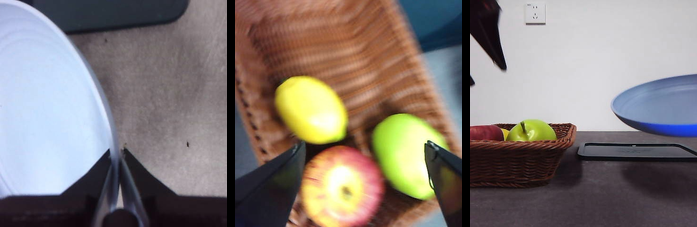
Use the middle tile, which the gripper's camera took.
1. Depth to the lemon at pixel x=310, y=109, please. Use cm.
Around 22.9 centimetres.
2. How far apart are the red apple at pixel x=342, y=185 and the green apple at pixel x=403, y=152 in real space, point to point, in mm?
66 millimetres
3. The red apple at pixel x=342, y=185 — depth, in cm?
Roughly 20.7 centimetres from the viewpoint.
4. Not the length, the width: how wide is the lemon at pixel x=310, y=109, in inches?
Around 3.1 inches across.
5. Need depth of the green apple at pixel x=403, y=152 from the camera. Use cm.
23.1 centimetres, roughly.
